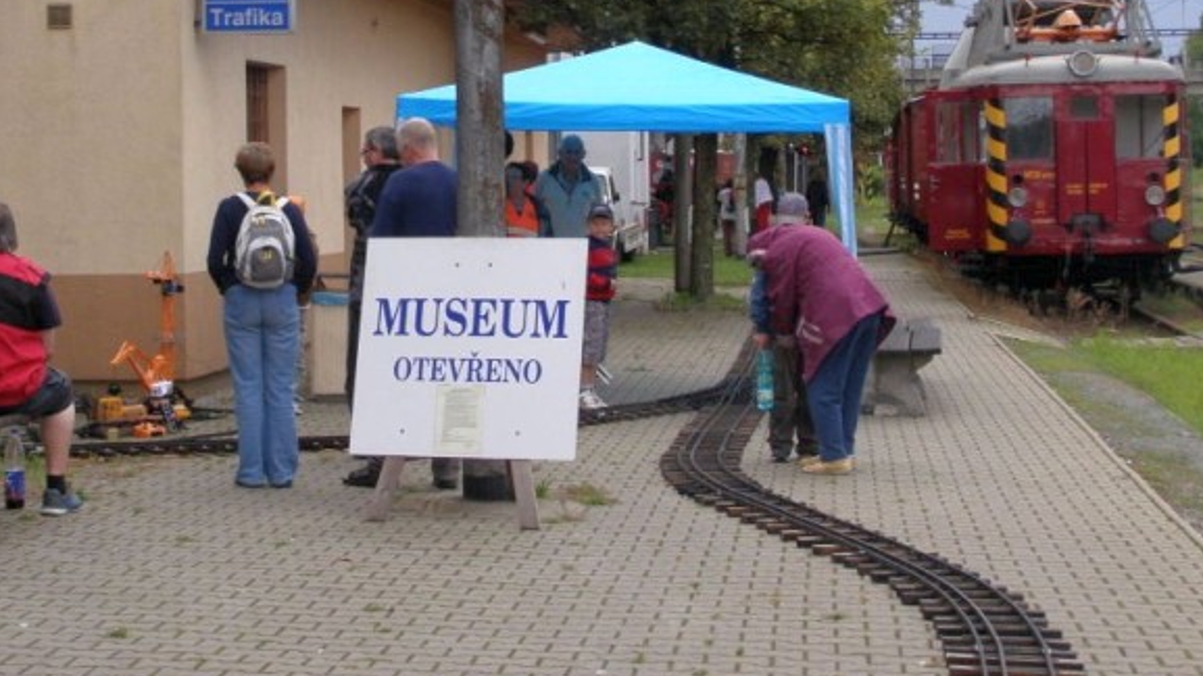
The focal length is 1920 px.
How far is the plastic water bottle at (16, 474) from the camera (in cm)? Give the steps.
Edge pixels: (14, 427), (14, 511)
Actual size ≈ 38.9 cm
Size in the image = 511 - 427 = 84 px
Distance = focal length · actual size / size in the image = 1920 · 38.9 / 84 = 889.1 cm
